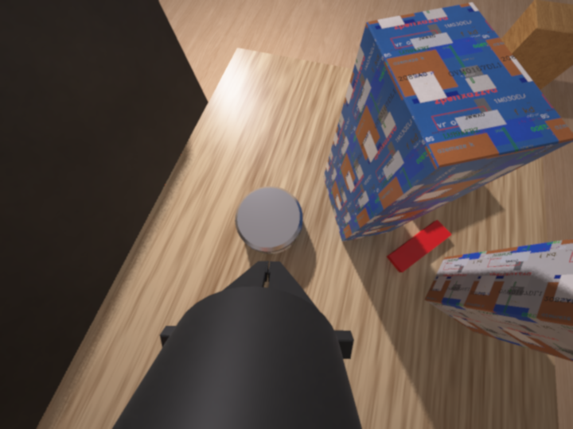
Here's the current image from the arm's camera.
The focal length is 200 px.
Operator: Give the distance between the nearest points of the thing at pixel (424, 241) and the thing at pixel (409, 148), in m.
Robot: roughly 0.022 meters
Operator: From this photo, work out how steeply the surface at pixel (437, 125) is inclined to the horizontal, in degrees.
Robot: roughly 0 degrees
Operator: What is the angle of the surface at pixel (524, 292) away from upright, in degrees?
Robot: roughly 0 degrees
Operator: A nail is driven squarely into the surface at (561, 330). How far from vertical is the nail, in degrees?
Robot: roughly 90 degrees
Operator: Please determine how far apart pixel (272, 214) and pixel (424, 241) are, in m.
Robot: roughly 0.196 meters
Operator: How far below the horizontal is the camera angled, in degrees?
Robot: roughly 72 degrees
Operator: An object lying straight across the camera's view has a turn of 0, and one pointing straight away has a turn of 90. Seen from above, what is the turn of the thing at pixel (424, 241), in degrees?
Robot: roughly 34 degrees
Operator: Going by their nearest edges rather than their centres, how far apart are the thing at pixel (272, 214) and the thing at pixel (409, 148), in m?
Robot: roughly 0.045 meters
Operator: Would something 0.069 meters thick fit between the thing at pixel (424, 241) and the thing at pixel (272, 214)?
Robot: yes
